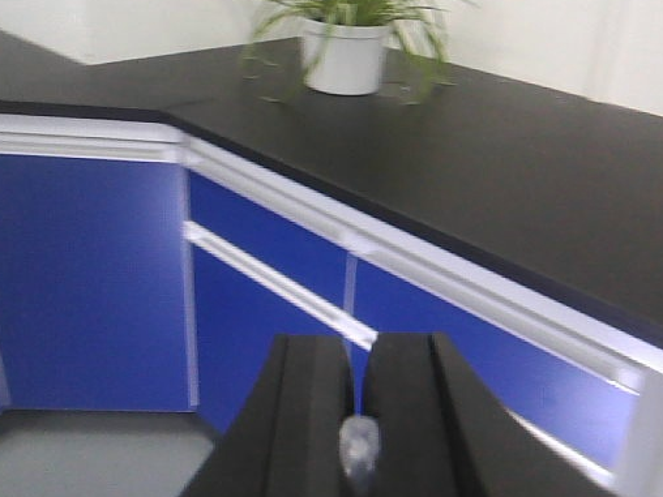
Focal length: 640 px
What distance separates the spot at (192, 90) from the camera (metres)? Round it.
About 1.2 m
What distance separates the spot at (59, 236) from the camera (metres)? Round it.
About 1.2 m
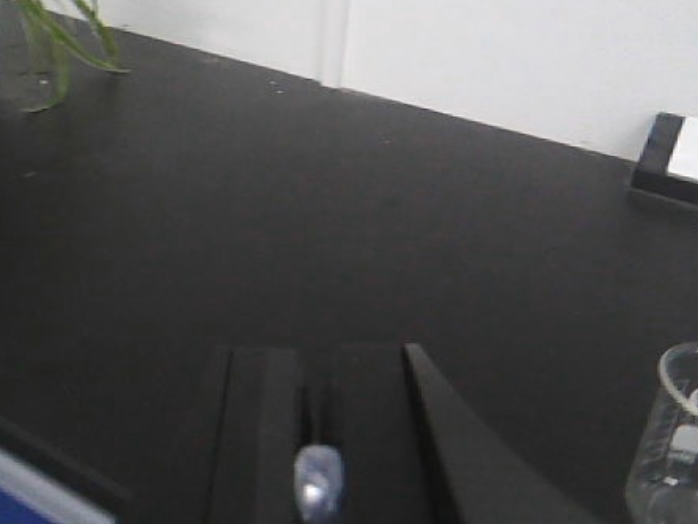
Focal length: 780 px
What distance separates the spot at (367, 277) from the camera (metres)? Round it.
About 0.7 m
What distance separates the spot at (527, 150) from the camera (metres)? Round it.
About 1.0 m
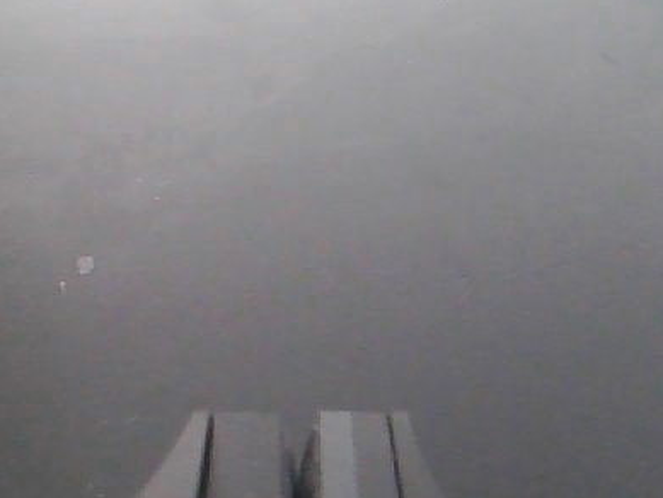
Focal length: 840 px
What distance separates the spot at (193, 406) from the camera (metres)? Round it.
About 0.3 m
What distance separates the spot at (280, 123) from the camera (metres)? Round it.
About 0.5 m
